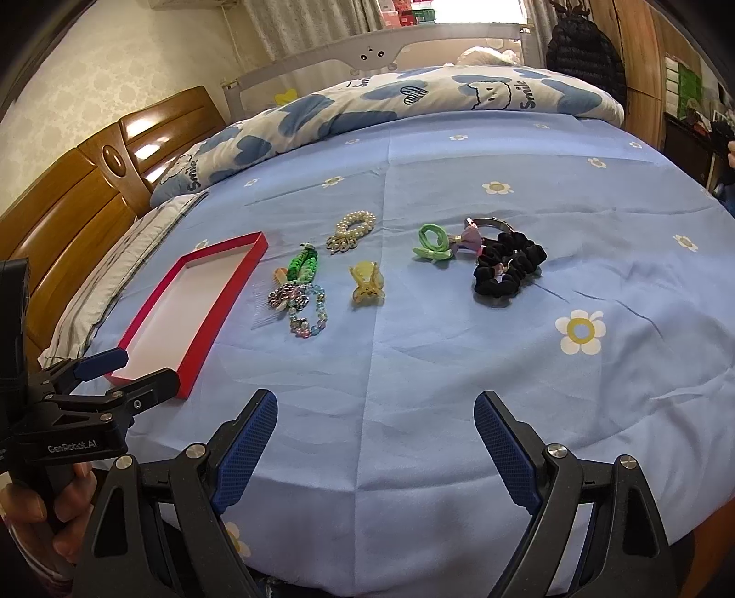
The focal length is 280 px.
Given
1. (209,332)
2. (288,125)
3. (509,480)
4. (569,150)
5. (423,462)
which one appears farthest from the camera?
(288,125)

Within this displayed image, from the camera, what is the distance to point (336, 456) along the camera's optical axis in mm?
178

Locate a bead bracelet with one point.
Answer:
[313, 313]

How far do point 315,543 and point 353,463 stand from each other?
0.215ft

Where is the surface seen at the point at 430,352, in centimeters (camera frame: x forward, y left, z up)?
(22.4, -4.6, -2.9)

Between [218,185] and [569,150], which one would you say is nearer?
[569,150]

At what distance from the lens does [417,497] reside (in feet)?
0.488

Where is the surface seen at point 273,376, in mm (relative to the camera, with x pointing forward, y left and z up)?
(245, 92, -55)

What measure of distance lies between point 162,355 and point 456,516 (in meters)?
0.391

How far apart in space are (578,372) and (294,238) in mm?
411

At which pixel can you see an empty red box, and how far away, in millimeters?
(152, 304), 389 millimeters

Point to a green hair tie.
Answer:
[432, 242]

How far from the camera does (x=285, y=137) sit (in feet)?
2.707

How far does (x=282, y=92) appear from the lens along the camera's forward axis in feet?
4.290

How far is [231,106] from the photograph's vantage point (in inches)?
51.53

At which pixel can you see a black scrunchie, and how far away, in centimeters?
[508,269], 24.5 centimeters

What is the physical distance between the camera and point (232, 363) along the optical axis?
0.269 metres

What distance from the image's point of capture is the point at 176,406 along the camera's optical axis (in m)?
0.242

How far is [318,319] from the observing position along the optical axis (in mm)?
284

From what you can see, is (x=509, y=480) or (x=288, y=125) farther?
(x=288, y=125)

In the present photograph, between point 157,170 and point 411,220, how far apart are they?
1.373 meters

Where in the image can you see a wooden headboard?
(69, 203)

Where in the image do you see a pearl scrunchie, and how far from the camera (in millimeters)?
(354,226), 404 millimeters
